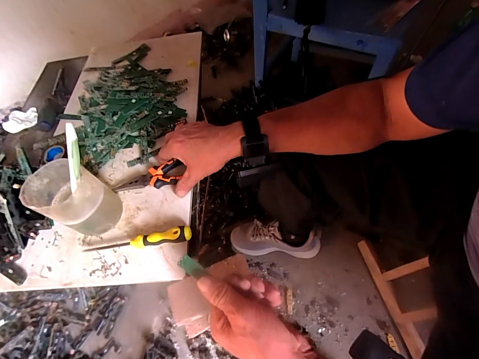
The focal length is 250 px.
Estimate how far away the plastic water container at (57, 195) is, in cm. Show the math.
Endpoints: (28, 176), (118, 221)
Physical size ~ 14.5 cm
Apparent size = sqrt((118 - 28)**2 + (221 - 176)**2) = 101 px
Depth = focal length * physical size / apparent size = 250 * 14.5 / 101 = 35.9 cm
